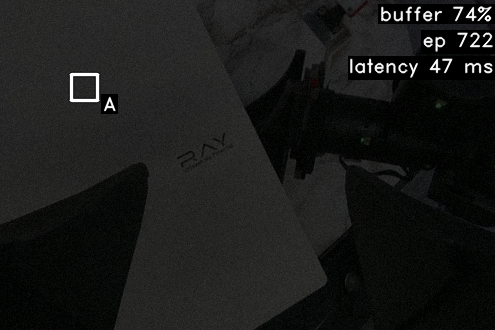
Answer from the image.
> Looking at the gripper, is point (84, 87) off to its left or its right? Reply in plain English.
Aligning the TCP with point (84, 87) requires a shift to the left.
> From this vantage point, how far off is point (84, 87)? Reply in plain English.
The scene depth at point (84, 87) is 240 millimetres.
